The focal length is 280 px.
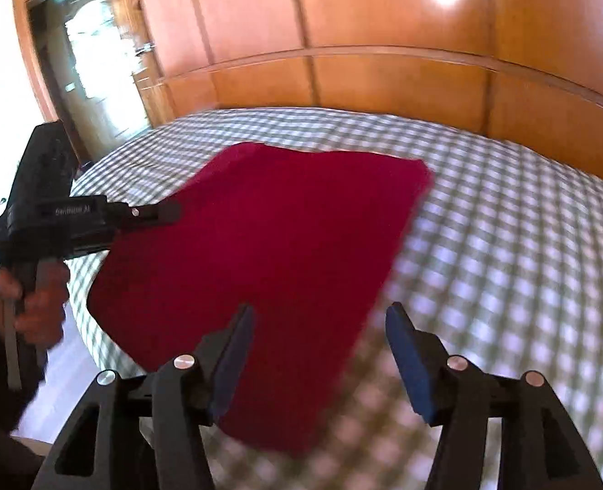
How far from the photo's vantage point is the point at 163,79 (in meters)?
0.850

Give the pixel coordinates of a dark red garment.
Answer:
[273,249]

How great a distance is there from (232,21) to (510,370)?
83.1 centimetres

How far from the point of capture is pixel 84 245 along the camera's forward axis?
204mm

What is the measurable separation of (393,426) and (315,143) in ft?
1.347

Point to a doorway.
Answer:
[82,71]

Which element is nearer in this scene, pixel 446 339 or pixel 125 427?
pixel 125 427

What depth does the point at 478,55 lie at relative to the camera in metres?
0.303

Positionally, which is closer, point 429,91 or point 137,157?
point 429,91

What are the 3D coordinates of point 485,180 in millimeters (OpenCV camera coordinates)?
(239, -83, 298)

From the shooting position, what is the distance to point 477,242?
23.4 cm

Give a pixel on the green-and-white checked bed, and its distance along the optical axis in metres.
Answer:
[524,281], 0.192 metres

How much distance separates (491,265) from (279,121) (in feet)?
1.602

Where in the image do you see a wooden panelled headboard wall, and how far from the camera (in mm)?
[410, 80], 415 mm

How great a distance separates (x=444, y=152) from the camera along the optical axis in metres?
0.355

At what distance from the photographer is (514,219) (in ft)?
0.798

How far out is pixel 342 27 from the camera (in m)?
0.411

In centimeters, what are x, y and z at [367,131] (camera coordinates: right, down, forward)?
(11.1, -19.3, 43.6)

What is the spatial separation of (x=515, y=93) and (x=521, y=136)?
0.078 m

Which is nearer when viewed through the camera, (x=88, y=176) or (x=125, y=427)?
(x=125, y=427)

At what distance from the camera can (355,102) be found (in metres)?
0.521
